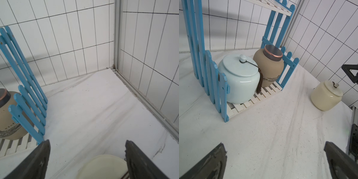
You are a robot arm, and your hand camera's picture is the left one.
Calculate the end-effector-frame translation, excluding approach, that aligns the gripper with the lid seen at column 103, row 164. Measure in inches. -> right: 1.0 inches, down: 3.3 inches
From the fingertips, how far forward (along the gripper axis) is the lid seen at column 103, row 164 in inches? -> about 1.2 inches
